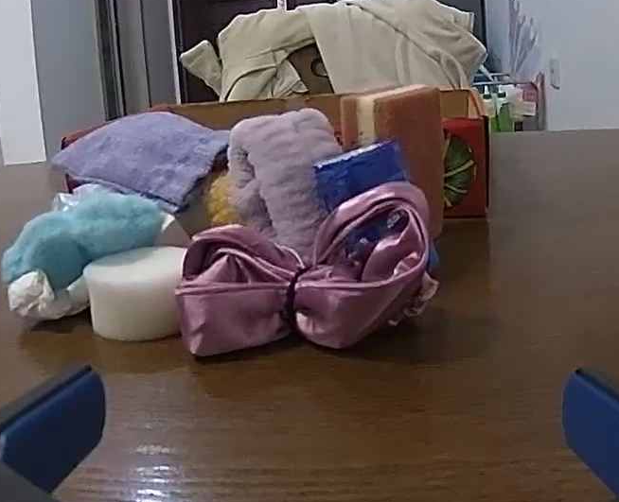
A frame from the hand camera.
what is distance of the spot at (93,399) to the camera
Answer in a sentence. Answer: The depth of the spot at (93,399) is 0.126 meters.
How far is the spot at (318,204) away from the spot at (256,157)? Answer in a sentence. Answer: The spot at (256,157) lies at a distance from the spot at (318,204) of about 0.044 meters.
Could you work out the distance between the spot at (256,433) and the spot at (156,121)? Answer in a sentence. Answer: The spot at (256,433) and the spot at (156,121) sit about 0.289 meters from each other.
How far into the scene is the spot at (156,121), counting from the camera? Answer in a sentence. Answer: The spot at (156,121) sits 0.478 meters from the camera.
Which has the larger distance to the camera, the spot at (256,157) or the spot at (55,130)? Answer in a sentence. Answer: Of the two, the spot at (256,157) and the spot at (55,130), the farther is the spot at (55,130).
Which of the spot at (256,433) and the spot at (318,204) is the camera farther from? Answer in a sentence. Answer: Of the spot at (256,433) and the spot at (318,204), the camera is farther from the spot at (318,204).
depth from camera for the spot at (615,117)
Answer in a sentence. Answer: Looking through the camera, the spot at (615,117) is about 1.480 meters away.
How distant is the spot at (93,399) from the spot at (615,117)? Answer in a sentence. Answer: The estimated distance from the spot at (93,399) to the spot at (615,117) is 1.576 meters.
